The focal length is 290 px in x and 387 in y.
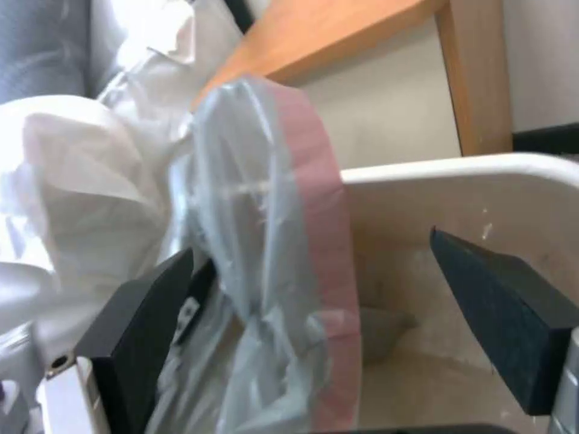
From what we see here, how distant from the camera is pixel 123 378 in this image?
76 millimetres

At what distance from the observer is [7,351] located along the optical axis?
335 mm

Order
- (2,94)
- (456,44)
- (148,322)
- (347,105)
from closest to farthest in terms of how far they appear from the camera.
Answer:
1. (148,322)
2. (456,44)
3. (347,105)
4. (2,94)

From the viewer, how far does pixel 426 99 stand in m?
0.299

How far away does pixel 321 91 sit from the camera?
349 millimetres

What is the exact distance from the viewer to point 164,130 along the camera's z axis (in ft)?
1.710

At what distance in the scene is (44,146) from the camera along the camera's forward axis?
0.287 meters

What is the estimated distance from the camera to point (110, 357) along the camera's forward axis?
0.072 metres

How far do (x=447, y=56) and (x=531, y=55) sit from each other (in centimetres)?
39.7

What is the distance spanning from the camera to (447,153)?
12.82 inches

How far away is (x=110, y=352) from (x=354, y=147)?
347 mm

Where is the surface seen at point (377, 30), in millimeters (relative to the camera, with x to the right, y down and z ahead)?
(79, -126, 258)

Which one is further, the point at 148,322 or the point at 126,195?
the point at 126,195

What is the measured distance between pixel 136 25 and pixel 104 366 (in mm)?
633

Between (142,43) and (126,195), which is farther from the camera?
(142,43)

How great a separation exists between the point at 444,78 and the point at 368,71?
2.90 inches

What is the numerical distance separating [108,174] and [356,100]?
298 millimetres

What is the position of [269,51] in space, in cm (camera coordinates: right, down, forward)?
(-2.7, -17.2, 40.0)

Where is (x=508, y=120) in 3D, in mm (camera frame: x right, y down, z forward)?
(419, -139, 548)

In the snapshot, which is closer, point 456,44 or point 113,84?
point 456,44

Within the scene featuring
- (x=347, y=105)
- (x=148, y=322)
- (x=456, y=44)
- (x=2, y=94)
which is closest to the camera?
(x=148, y=322)

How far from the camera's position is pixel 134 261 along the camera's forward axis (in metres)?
0.431

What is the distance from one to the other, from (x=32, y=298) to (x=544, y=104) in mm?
865
